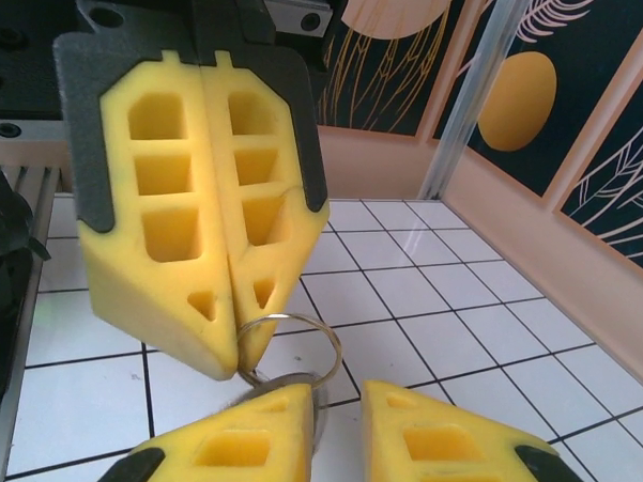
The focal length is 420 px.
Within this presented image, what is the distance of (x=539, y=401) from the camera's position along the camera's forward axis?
1.584ft

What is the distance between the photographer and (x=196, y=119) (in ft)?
0.281

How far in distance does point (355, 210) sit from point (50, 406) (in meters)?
0.546

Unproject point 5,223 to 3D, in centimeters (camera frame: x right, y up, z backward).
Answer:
(-25.7, 1.4, -34.6)

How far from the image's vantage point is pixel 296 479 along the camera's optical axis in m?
0.064

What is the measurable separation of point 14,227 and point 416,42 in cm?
67.7

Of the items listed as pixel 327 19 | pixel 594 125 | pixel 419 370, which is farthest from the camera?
pixel 594 125

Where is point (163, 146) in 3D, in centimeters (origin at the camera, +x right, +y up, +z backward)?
(-3.0, 1.8, -8.2)

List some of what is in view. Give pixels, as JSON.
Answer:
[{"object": "keyring", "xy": [332, 341]}]

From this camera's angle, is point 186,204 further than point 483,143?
No

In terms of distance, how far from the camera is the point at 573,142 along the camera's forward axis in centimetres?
67.8

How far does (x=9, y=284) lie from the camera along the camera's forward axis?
39.2 cm

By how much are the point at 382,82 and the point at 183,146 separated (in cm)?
75.3

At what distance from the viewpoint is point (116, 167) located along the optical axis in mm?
77

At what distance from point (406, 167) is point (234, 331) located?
2.838 ft

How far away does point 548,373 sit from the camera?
0.526m

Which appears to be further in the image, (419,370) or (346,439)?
(419,370)

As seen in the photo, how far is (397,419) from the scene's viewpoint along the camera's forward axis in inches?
2.79
